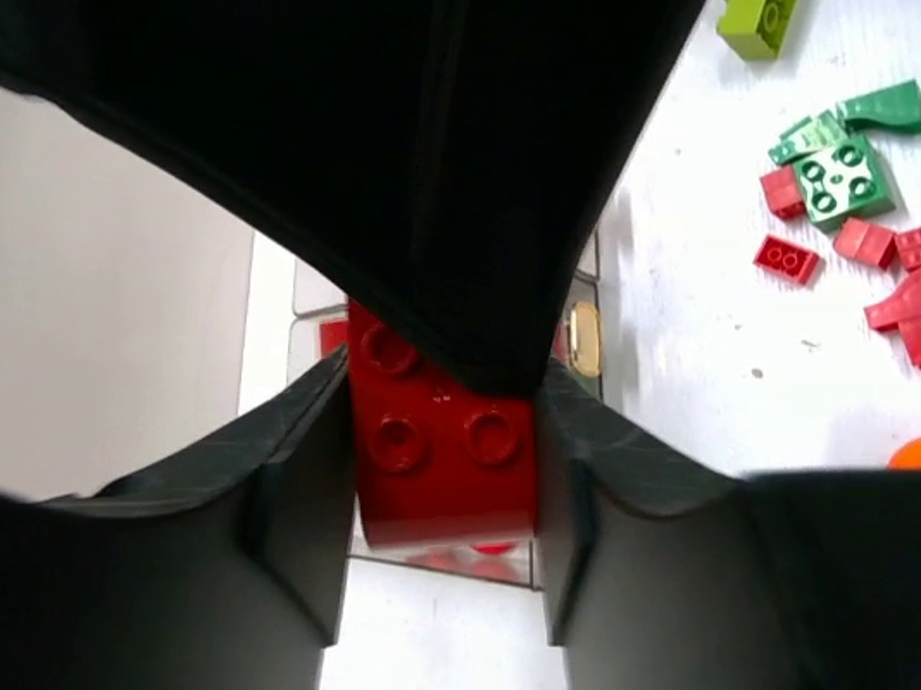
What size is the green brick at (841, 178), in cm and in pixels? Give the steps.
Actual size ≈ 3.3 cm
Edge pixels: (831, 148), (854, 215)
Apparent size = √((854 - 831)² + (215 - 148)²) = 71 px
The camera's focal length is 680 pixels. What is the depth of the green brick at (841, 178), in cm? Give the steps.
Depth = focal length × actual size / apparent size = 680 × 3.3 / 71 = 31.6 cm
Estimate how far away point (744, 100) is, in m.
0.354
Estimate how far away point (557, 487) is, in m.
0.082
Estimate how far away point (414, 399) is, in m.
0.113
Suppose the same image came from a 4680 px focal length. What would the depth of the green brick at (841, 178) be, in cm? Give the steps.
Depth = focal length × actual size / apparent size = 4680 × 3.3 / 71 = 217.5 cm
